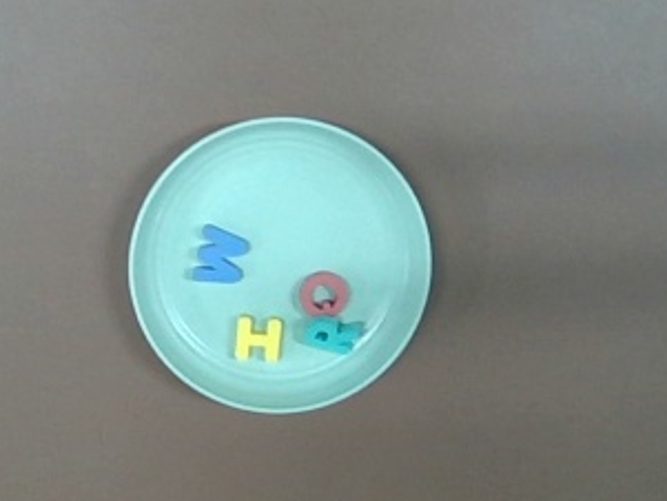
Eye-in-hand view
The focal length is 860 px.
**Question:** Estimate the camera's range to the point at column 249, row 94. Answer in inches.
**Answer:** 22.2 inches

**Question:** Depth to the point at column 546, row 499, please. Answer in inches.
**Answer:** 25.9 inches

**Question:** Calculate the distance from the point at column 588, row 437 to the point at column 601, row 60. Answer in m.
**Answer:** 0.271 metres

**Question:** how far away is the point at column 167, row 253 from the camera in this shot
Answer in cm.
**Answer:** 57.2 centimetres

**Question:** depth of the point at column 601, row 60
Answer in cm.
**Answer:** 59.9 centimetres

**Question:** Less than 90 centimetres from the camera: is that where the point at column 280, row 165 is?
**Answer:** yes

